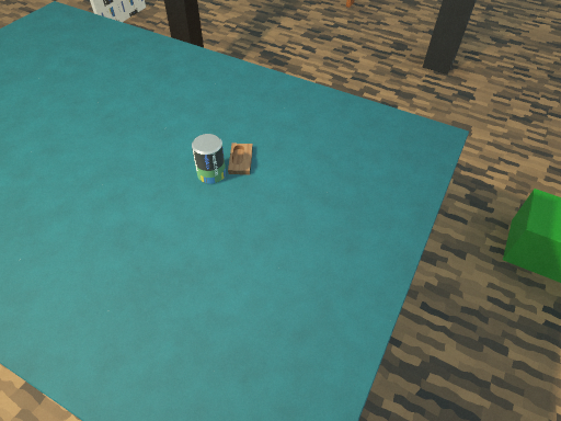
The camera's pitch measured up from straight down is 39°.
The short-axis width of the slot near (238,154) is 1.1 inches.
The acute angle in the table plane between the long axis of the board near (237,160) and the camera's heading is 0°.
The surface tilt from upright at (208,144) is 90°.
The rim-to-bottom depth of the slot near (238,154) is 0.6 inches.
